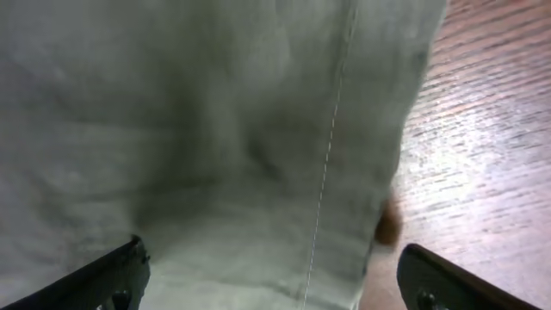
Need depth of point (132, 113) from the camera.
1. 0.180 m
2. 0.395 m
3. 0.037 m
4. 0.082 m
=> 4.
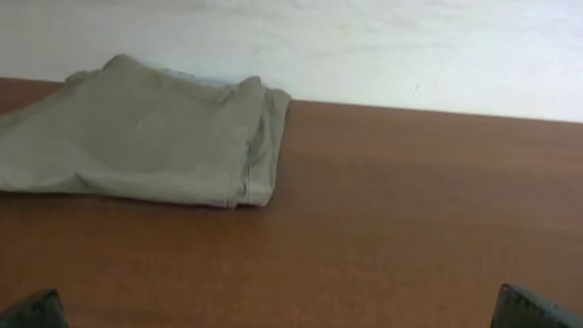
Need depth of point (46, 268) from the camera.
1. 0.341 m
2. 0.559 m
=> 1.
